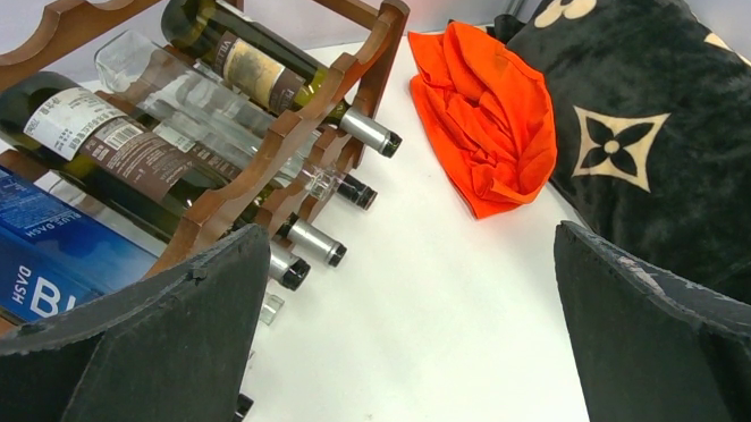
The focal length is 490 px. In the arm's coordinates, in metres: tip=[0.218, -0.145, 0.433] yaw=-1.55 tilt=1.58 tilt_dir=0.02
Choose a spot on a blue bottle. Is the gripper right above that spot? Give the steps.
Blue bottle: at (16, 245)
Spot straight below the gripper: below the picture
Gap right in the picture ≈ -0.212 m
Gap up in the picture ≈ 0.089 m
Picture right, in the arm's axes = (cos(yaw), sin(yaw)) = (cos(-1.55), sin(-1.55)) = (0.021, -1.000)
Picture up, in the arm's axes = (-sin(yaw), cos(yaw)) = (1.000, 0.021)
Move = gap right × picture right + gap up × picture up = -0.212 × (0.021, -1.000) + 0.089 × (1.000, 0.021) = (0.085, 0.214) m
New position = tip + move = (0.218, -0.145) + (0.085, 0.214) = (0.303, 0.069) m
Distance to move = √(0.085² + 0.214²) = 0.230 m
Lined up (within 0.02 m)? 0.230 ≥ 0.02, so no
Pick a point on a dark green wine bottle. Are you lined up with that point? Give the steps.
Dark green wine bottle: at (52, 118)
Spot straight below the gripper: below the picture
Gap right in the picture ≈ -0.240 m
Gap up in the picture ≈ 0.205 m
Picture right, in the arm's axes = (cos(yaw), sin(yaw)) = (cos(-1.55), sin(-1.55)) = (0.021, -1.000)
Picture up, in the arm's axes = (-sin(yaw), cos(yaw)) = (1.000, 0.021)
Move = gap right × picture right + gap up × picture up = -0.240 × (0.021, -1.000) + 0.205 × (1.000, 0.021) = (0.200, 0.244) m
New position = tip + move = (0.218, -0.145) + (0.200, 0.244) = (0.418, 0.099) m
Distance to move = √(0.200² + 0.244²) = 0.315 m
Lined up (within 0.02 m)? 0.315 ≥ 0.02, so no
